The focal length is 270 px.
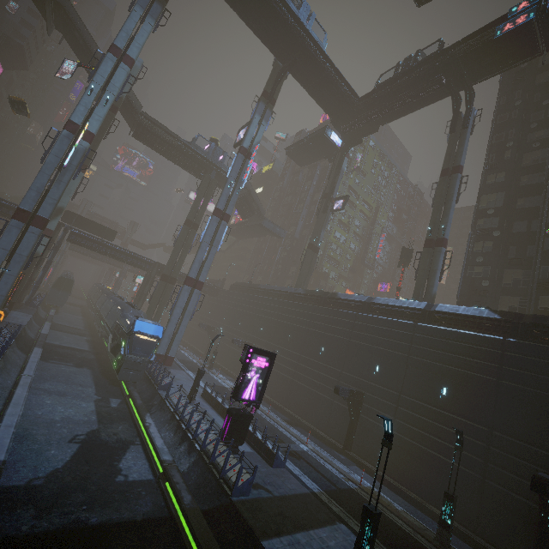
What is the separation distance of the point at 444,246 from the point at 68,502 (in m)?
33.4

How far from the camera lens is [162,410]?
1959 cm

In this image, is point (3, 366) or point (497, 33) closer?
point (3, 366)

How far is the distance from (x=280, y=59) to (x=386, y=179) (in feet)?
156

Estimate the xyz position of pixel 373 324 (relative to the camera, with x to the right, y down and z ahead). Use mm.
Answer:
(9559, 4842, 26484)

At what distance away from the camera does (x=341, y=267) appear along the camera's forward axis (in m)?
64.4

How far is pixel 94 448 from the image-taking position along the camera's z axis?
13984 millimetres

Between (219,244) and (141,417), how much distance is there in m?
20.8

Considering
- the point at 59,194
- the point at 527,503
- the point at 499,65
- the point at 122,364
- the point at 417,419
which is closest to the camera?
the point at 527,503

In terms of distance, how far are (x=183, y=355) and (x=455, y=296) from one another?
7422cm

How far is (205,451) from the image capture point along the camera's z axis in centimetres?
1475

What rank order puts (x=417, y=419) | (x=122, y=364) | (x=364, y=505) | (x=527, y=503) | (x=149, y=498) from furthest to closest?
1. (x=122, y=364)
2. (x=417, y=419)
3. (x=527, y=503)
4. (x=149, y=498)
5. (x=364, y=505)

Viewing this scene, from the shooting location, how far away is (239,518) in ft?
36.5

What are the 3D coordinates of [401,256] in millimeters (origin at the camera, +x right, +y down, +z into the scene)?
(17458, -2426, 37875)

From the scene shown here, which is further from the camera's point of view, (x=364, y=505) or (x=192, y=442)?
(x=192, y=442)

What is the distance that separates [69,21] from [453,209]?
51217 mm

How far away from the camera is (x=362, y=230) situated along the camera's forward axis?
68875 millimetres

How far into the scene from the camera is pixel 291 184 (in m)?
68.9

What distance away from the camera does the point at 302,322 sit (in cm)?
3347

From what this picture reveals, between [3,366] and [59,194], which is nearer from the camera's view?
[3,366]

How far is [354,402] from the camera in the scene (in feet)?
76.8

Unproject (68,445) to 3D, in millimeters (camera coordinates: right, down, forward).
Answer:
(-10128, 8402, 13477)

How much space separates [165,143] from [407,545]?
49.6m
